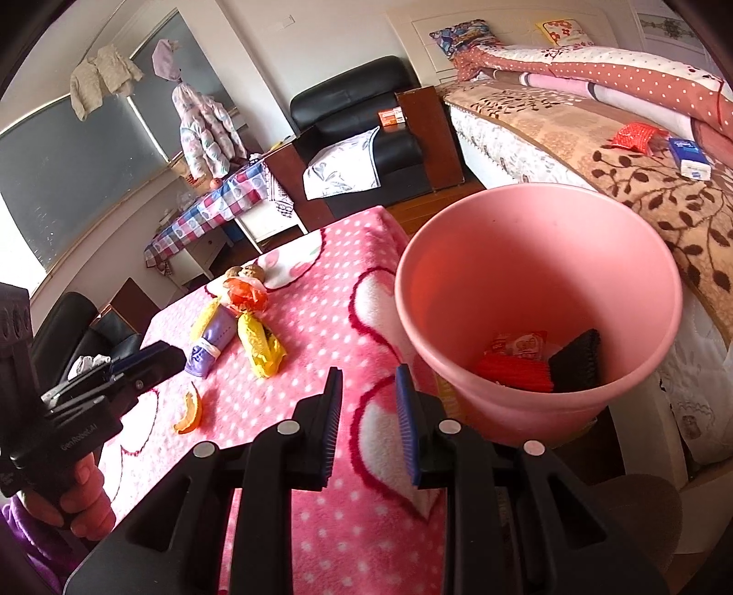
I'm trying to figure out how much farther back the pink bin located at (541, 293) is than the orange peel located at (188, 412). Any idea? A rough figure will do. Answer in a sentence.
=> Along the optical axis, the pink bin located at (541, 293) lies beyond the orange peel located at (188, 412) by 0.05 m.
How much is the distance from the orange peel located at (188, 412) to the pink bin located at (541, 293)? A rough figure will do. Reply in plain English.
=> Straight-line distance, the orange peel located at (188, 412) to the pink bin located at (541, 293): 0.42 m.
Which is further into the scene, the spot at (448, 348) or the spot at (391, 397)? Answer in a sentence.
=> Out of the spot at (448, 348) and the spot at (391, 397), the one further from the camera is the spot at (448, 348).
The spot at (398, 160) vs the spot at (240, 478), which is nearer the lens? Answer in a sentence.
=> Of the spot at (398, 160) and the spot at (240, 478), the lower depth value goes to the spot at (240, 478).
